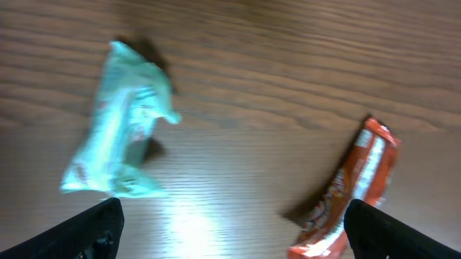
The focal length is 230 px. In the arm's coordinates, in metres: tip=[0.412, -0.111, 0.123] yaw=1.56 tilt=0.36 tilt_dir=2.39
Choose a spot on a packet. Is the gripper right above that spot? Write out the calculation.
Packet: pixel (362, 177)
Spot straight below the gripper: (196, 139)
Offset right in the image ≈ 0.166 m
Offset up in the image ≈ -0.041 m
Image right, in the arm's axes = (cos(yaw), sin(yaw)) = (cos(1.56), sin(1.56)) = (0.011, 1.000)
Image up, in the arm's axes = (-sin(yaw), cos(yaw)) = (-1.000, 0.011)
Move = offset right · image right + offset up · image up = 0.166 · (0.011, 1.000) + (-0.041) · (-1.000, 0.011) = (0.043, 0.166) m
New position = tip + move = (0.412, -0.111) + (0.043, 0.166) = (0.455, 0.055) m
Distance to move = √(0.043² + 0.166²) = 0.171 m
Lined up (within 0.02 m)? 0.171 ≥ 0.02, so no
